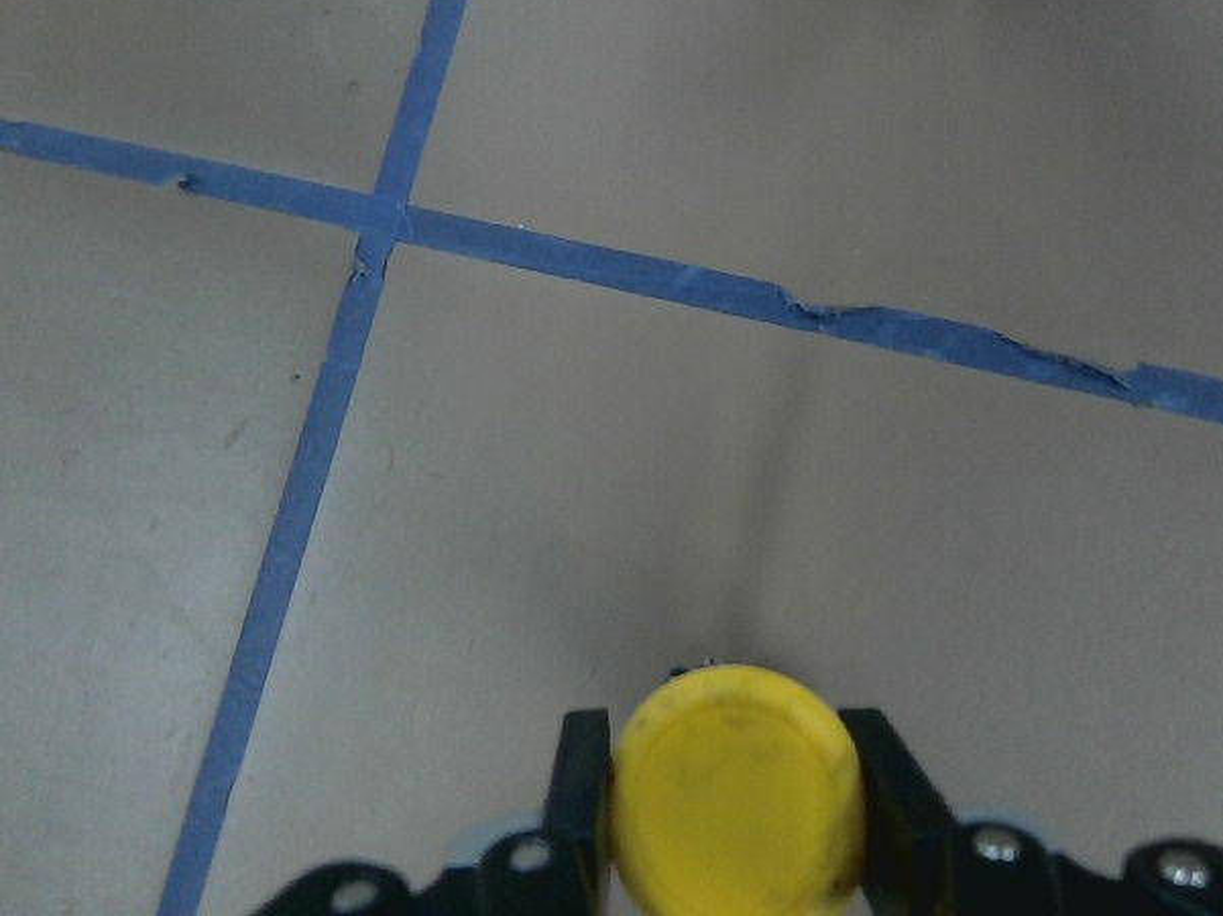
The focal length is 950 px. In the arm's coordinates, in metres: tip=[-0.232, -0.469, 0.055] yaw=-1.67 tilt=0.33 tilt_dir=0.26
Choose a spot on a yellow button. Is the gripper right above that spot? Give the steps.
Yellow button: pixel (735, 788)
Going straight down, the gripper lands at: (725, 770)
Offset right in the image ≈ 0.002 m
Offset up in the image ≈ -0.001 m
Image right, in the arm's axes = (cos(yaw), sin(yaw)) = (cos(-1.67), sin(-1.67)) = (-0.099, -0.995)
Image up, in the arm's axes = (-sin(yaw), cos(yaw)) = (0.995, -0.099)
Move = offset right * image right + offset up * image up = 0.002 * (-0.099, -0.995) + (-0.001) * (0.995, -0.099) = (-0.001, -0.002) m
New position = tip + move = (-0.232, -0.469) + (-0.001, -0.002) = (-0.233, -0.471) m
Distance to move = sqrt((-0.001)^2 + (-0.002)^2) = 0.002 m
Lined up (within 0.02 m)? 0.002 < 0.02, so yes
